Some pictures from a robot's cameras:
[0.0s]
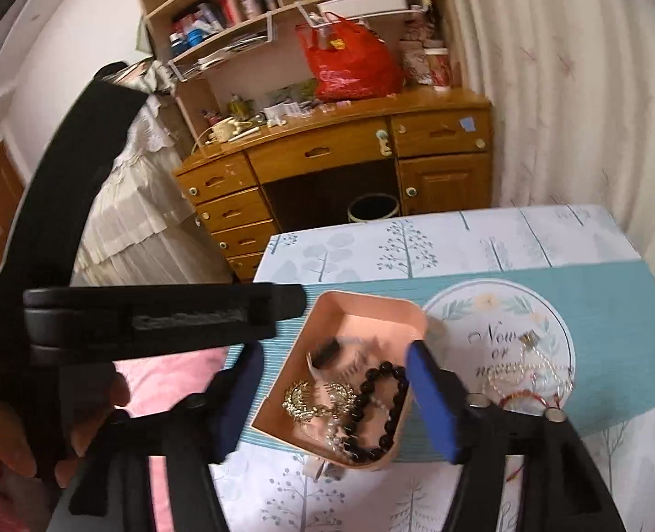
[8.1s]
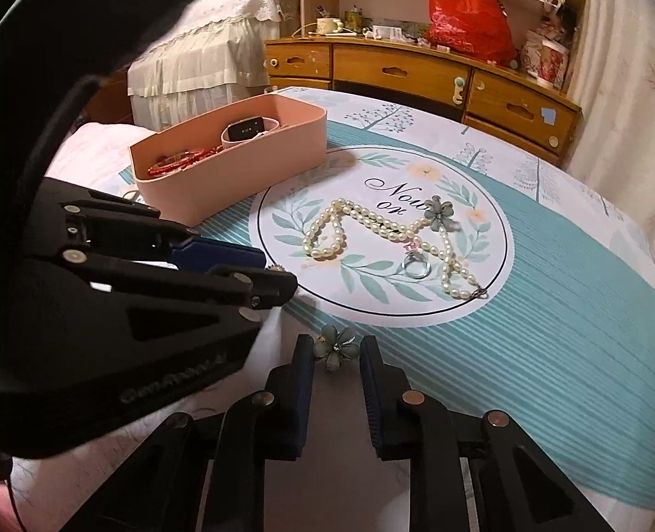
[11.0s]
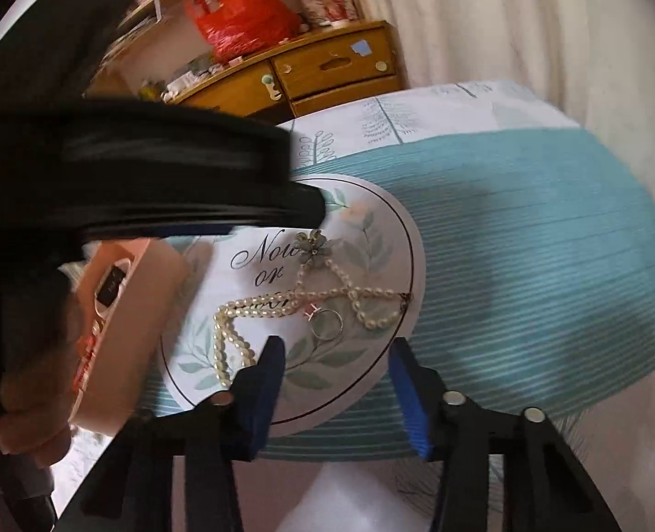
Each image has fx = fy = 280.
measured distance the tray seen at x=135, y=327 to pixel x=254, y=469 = 0.127 metres
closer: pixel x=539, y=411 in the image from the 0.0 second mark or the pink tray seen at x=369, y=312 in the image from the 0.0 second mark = pixel x=539, y=411 in the image from the 0.0 second mark
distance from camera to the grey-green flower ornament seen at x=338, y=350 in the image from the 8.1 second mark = 0.128 metres
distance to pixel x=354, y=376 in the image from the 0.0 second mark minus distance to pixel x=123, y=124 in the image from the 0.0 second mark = 0.221 metres
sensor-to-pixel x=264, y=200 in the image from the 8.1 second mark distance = 0.215 metres
